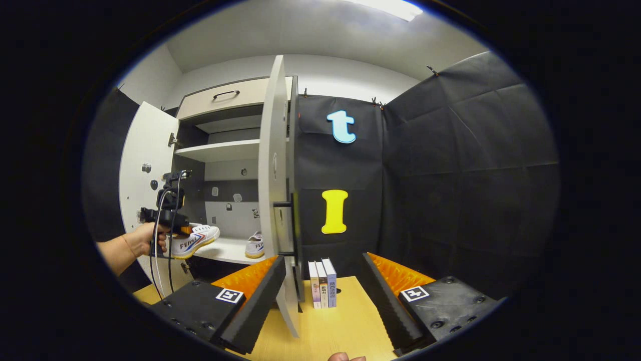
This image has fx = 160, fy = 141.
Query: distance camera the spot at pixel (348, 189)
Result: 42.9 inches
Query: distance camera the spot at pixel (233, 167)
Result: 29.0 inches
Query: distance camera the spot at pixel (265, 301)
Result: 2.9 inches
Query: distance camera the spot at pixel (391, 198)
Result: 40.9 inches
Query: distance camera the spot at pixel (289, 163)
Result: 19.0 inches
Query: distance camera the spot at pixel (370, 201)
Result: 43.9 inches
